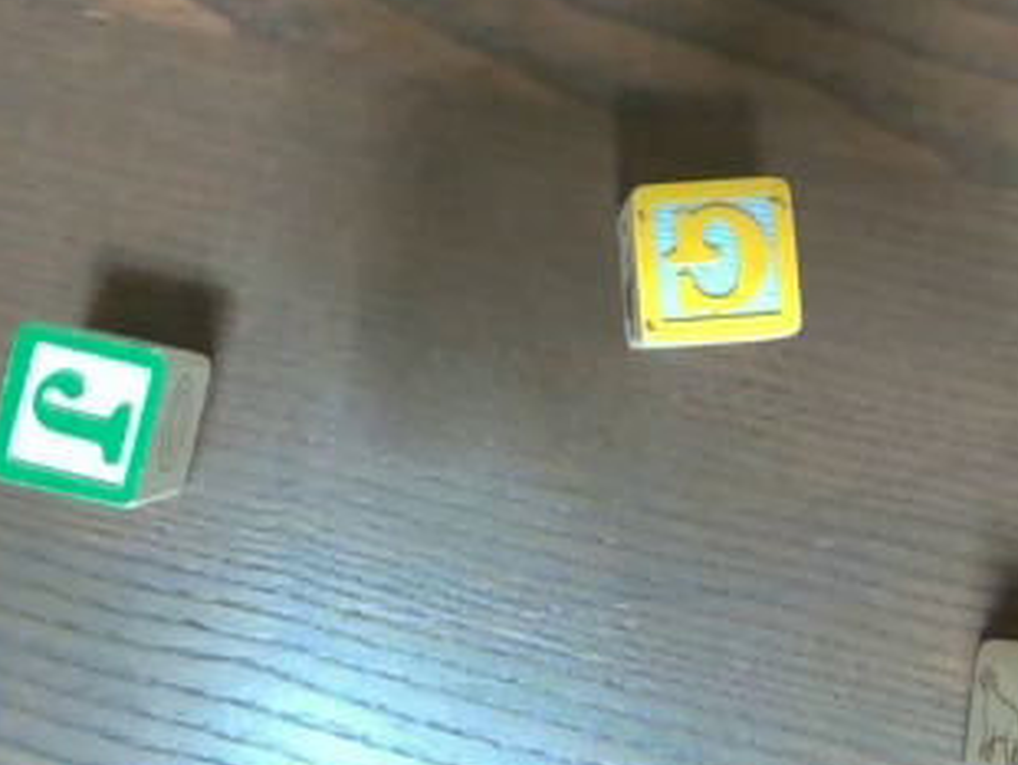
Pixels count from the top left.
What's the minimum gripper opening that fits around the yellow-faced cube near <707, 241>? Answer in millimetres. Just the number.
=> 32
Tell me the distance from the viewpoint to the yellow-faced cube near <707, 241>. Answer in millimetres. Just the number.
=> 202
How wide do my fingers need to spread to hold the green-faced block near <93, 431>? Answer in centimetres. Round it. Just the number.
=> 4
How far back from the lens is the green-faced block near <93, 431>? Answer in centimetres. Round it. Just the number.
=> 20
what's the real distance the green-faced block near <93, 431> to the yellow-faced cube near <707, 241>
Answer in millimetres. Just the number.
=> 121
